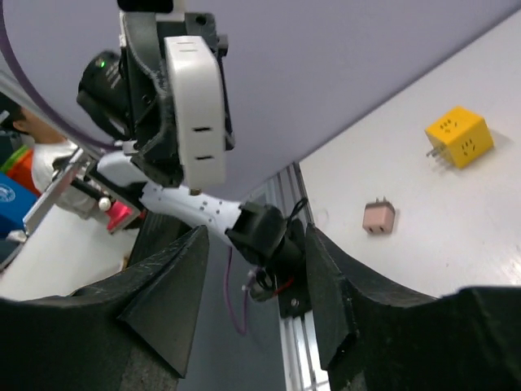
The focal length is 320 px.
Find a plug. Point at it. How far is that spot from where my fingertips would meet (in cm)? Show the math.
Where the fingertips would meet: pixel (255, 233), depth ≈ 14.9 cm
Plug: pixel (378, 215), depth ≈ 49.7 cm
Forward = object depth - fingertip depth = 49.7 - 14.9 = 34.8 cm
Right of the fingertips ≈ 18.0 cm
Down from the fingertips ≈ 1.5 cm
Straight-line distance = √(forward² + right² + down²) = √(34.8² + 18.0² + 1.5²) = 39.2 cm
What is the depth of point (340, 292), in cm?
7.6
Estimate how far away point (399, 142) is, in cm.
60.3
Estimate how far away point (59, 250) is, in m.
2.299
